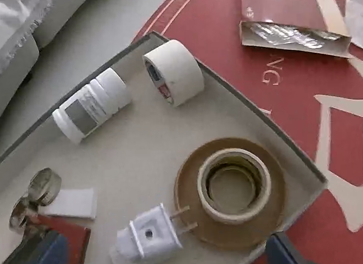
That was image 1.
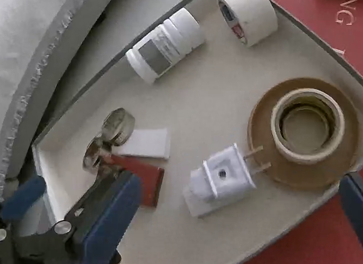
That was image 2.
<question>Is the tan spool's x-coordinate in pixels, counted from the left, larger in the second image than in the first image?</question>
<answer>yes</answer>
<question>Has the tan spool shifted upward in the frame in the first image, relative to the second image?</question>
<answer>no</answer>
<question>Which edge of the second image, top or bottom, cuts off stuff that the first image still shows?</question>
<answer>top</answer>
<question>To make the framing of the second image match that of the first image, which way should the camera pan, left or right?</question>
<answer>right</answer>
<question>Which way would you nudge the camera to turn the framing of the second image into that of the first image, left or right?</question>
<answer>right</answer>
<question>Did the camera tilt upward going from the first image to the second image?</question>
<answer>no</answer>
